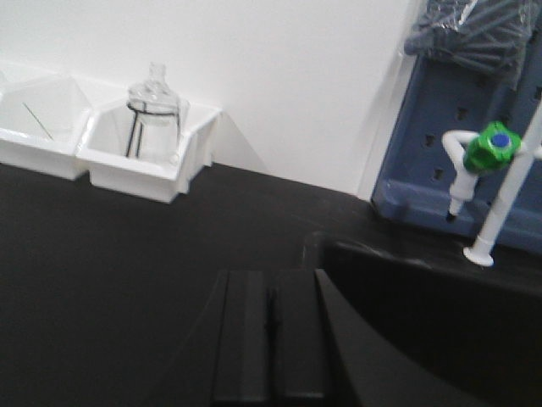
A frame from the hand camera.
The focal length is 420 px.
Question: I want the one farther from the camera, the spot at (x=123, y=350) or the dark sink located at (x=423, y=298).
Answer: dark sink located at (x=423, y=298)

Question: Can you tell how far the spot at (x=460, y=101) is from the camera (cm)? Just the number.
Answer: 69.1

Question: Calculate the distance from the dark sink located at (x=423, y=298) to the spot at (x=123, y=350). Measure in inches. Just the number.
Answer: 16.8

